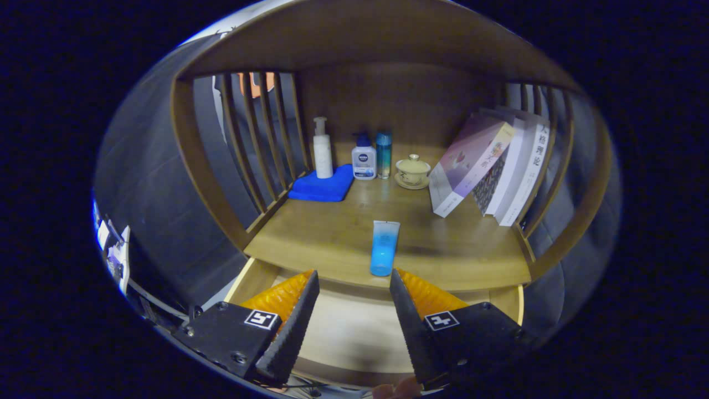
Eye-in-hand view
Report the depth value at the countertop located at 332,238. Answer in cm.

approx. 29.5 cm

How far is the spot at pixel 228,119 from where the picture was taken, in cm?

approx. 19.2 cm

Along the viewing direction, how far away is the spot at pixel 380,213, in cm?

approx. 34.8 cm

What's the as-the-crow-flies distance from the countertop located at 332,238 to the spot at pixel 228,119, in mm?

approx. 293 mm

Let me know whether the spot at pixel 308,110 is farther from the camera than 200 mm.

yes

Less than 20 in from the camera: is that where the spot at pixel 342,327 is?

yes

